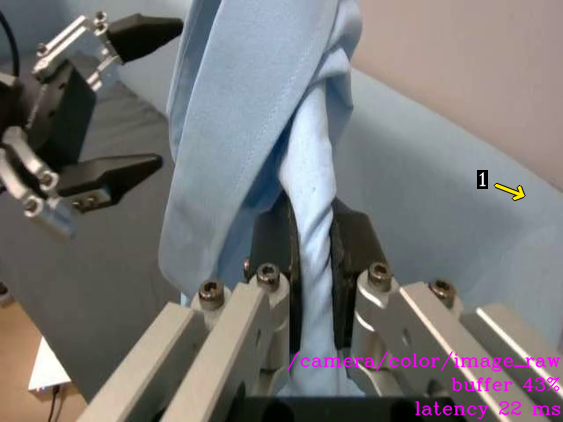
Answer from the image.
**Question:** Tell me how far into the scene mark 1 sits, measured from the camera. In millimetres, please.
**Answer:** approximately 574 mm

